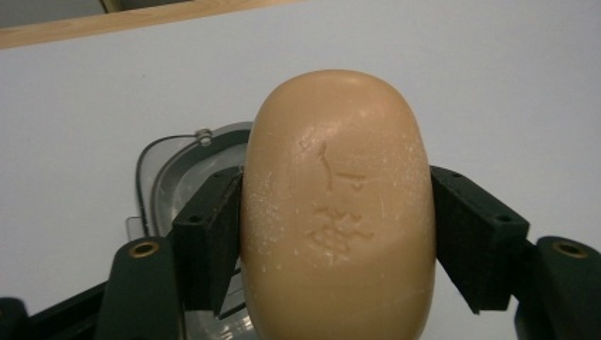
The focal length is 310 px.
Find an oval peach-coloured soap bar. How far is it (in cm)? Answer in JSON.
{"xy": [336, 223], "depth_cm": 7.5}
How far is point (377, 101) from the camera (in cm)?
8.6
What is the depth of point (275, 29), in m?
0.325
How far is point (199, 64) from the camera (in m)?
0.286
